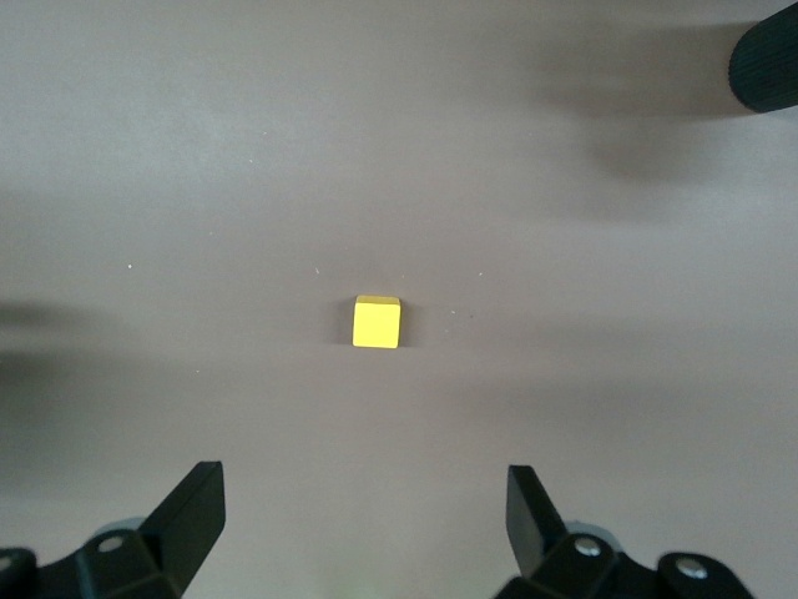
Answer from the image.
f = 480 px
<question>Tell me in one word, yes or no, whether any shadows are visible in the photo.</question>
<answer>Yes</answer>
<question>is it lined up with the matte yellow block at (377,323) within 4cm or not
Reply YES or NO.</question>
<answer>YES.</answer>
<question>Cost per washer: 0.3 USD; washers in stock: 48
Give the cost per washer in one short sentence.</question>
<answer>Each washer costs 0.3 USD.</answer>
<question>I need the approach-axis distance from the fingertips to the matte yellow block at (377,323). Answer in a sentence.</question>
<answer>Along the gripper's pointing direction, the matte yellow block at (377,323) lies ahead of the fingertips by 36.9cm.</answer>
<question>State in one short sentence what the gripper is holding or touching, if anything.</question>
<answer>The gripper isn't holding or touching anything.</answer>
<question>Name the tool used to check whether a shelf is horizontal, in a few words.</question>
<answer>A spirit level</answer>
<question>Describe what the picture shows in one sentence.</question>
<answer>A small yellow block sits on a plain grey surface between and beyond two black gripper fingers, with part of a dark, rounded object at the top right.</answer>
